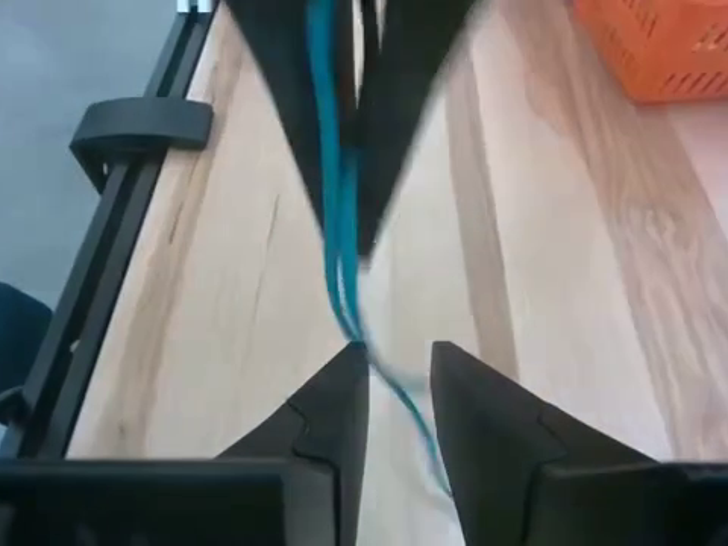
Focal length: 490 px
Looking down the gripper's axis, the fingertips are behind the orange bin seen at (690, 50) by 13.0 cm.
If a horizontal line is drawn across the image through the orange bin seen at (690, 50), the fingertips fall below it.
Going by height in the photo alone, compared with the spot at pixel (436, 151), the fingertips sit lower.
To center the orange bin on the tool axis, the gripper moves 13.0 cm to the right and 7.3 cm up.
